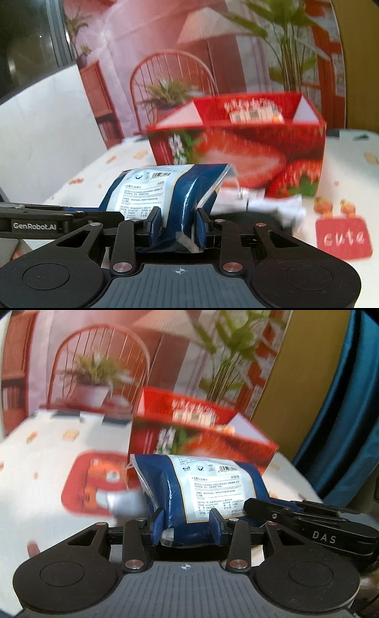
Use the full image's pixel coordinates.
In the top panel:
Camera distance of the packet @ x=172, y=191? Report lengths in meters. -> 0.149 m
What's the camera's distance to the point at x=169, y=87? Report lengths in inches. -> 29.9 in
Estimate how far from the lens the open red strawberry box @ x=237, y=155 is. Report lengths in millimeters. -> 292 mm
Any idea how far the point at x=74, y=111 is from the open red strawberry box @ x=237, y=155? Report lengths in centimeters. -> 119.6 cm
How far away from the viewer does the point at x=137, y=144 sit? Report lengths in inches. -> 26.9 in
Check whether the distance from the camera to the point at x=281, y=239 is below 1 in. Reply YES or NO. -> NO
